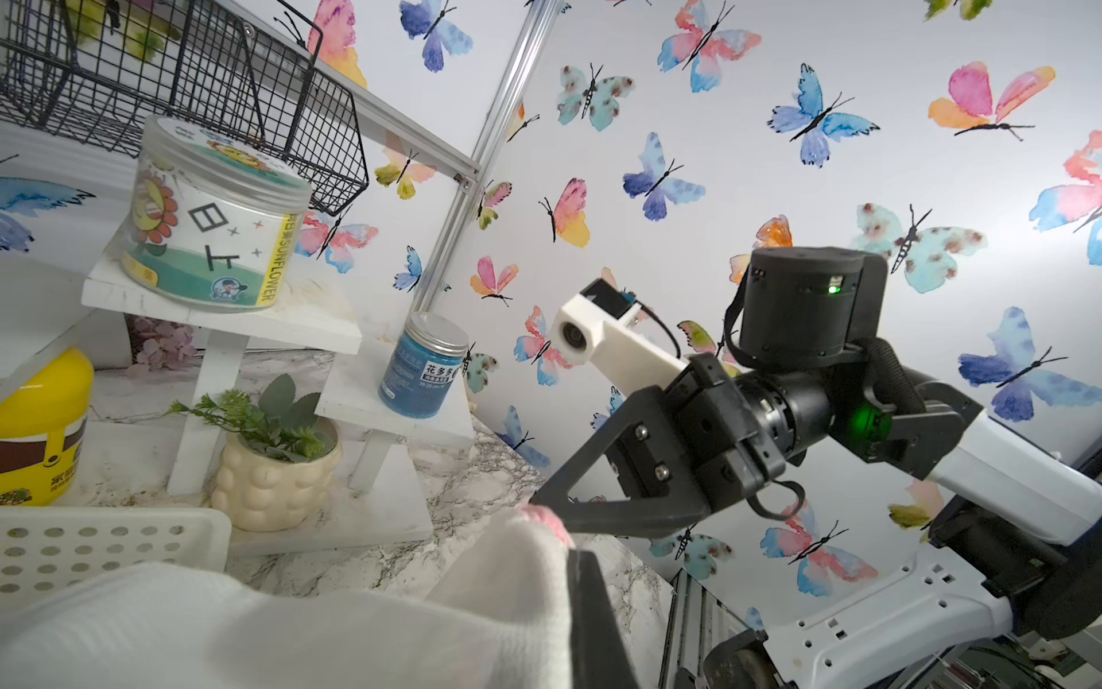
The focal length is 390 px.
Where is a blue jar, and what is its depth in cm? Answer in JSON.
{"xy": [426, 360], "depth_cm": 36.4}
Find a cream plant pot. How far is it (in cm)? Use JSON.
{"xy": [266, 494], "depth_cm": 34.8}
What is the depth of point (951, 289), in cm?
52.6
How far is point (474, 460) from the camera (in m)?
0.650
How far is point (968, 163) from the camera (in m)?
0.514
